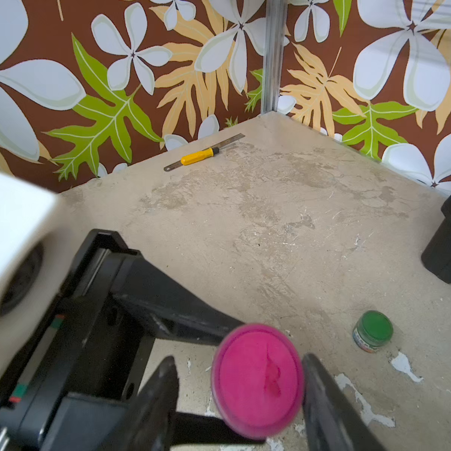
the lid range from camera: 8.7 cm.
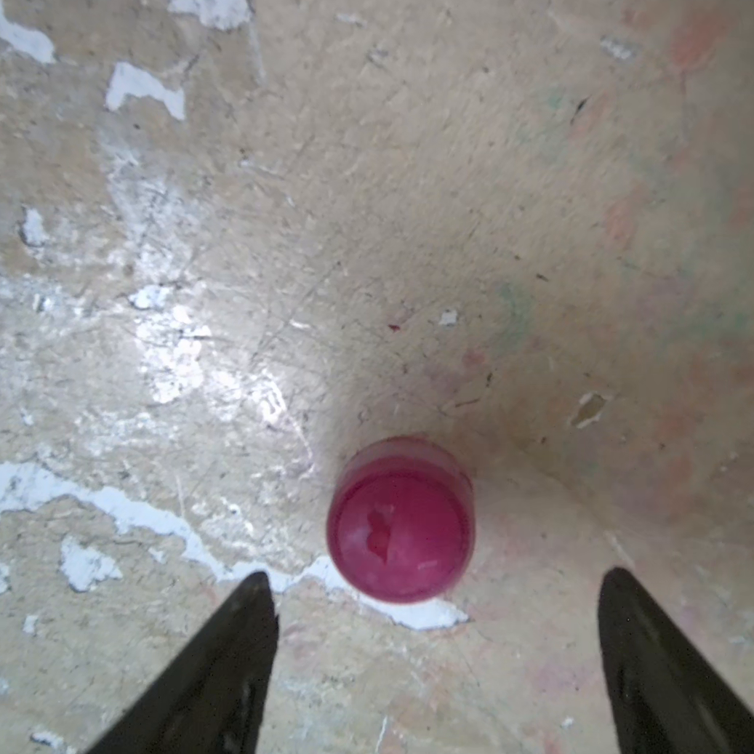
the round magenta lid range from camera: 10.5 cm.
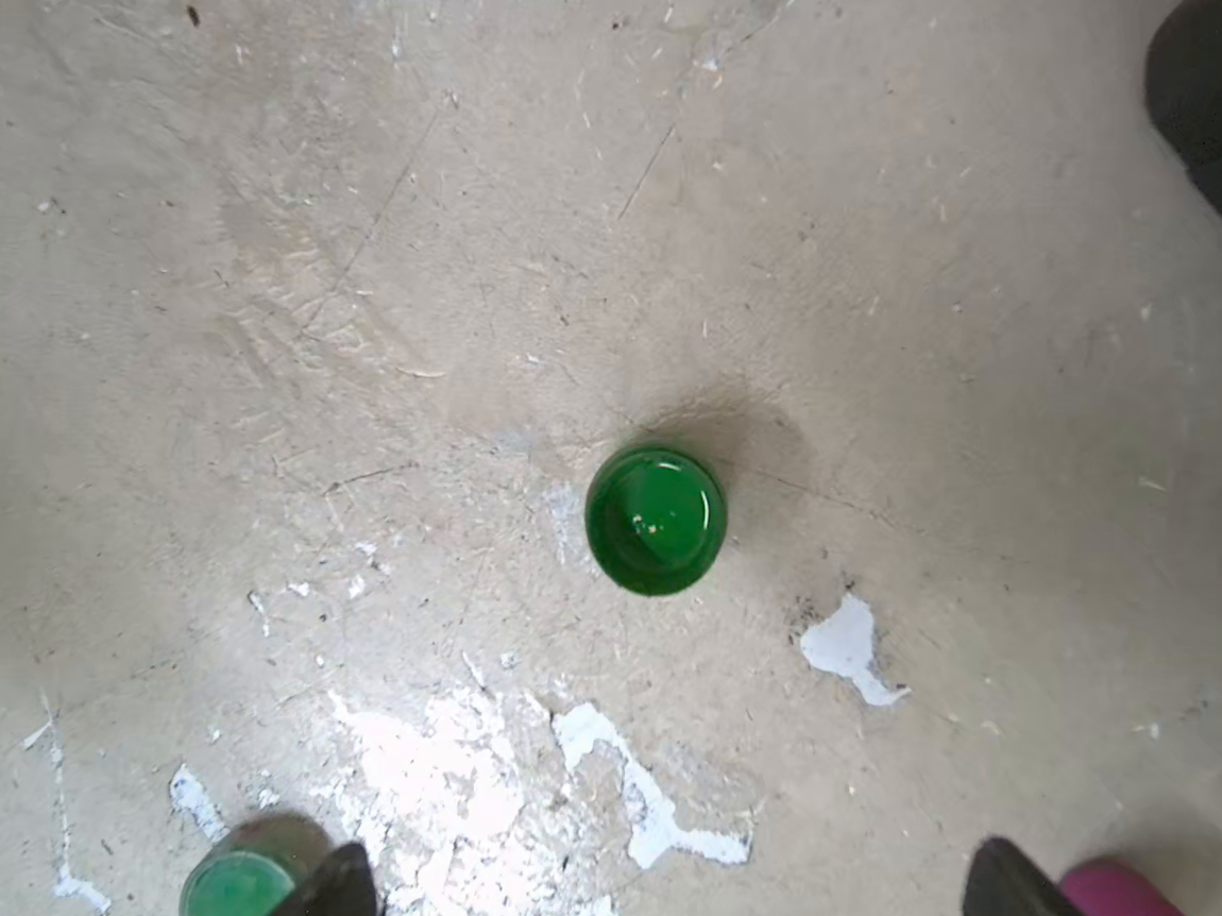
the green jar range from camera: 15.9 cm.
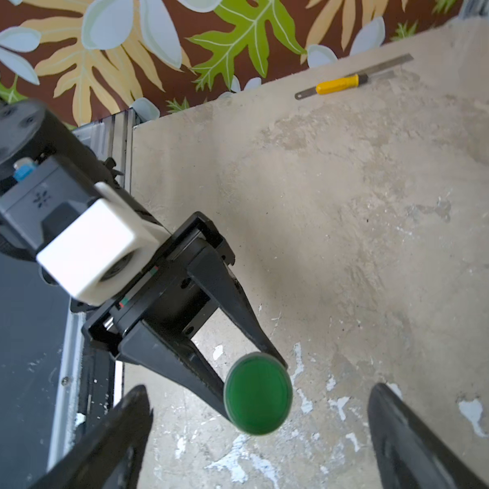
the lid range from camera: 12.9 cm.
